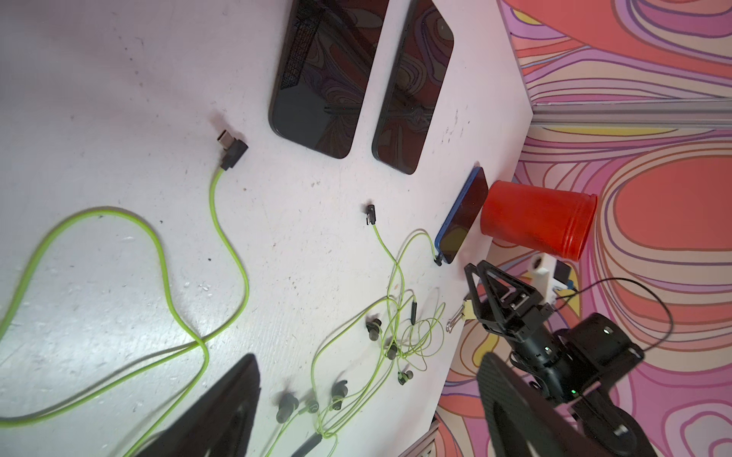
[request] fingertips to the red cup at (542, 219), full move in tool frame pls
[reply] 28.6 centimeters to the right / 9.3 centimeters down / 31.2 centimeters forward
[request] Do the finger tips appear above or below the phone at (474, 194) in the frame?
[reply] below
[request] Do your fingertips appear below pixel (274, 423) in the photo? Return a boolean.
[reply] false
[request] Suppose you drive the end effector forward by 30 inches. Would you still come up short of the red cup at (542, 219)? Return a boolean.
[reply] false
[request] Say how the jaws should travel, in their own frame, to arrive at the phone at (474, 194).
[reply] 17.4 centimeters to the right / 5.9 centimeters down / 33.0 centimeters forward
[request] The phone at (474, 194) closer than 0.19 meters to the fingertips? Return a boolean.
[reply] false
